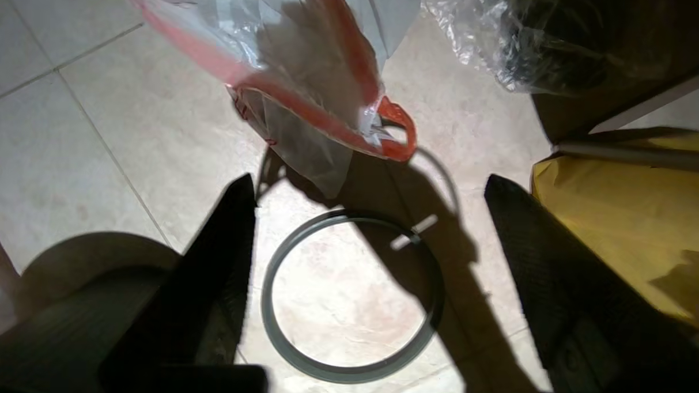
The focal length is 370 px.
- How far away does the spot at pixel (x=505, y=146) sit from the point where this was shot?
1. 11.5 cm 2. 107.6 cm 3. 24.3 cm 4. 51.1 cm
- 4
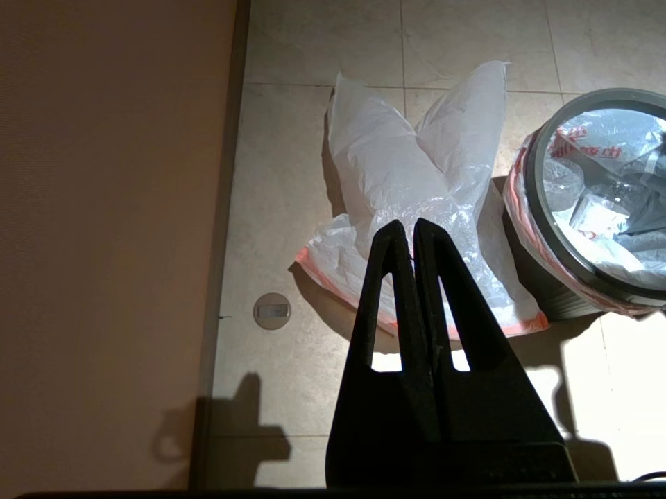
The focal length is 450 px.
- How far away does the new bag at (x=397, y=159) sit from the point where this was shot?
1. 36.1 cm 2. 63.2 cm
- 2
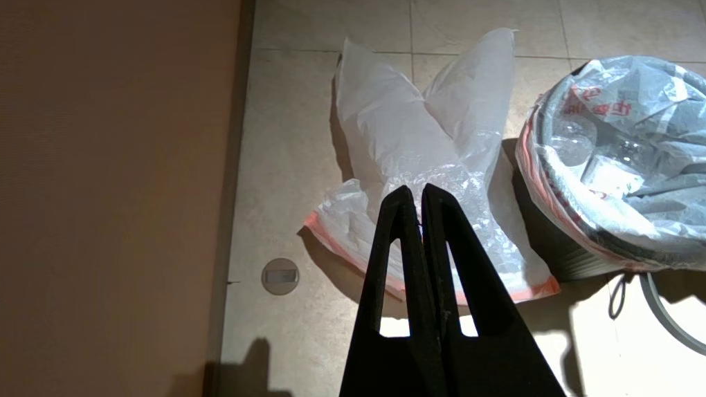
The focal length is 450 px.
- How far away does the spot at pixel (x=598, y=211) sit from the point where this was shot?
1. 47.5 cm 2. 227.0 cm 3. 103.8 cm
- 1
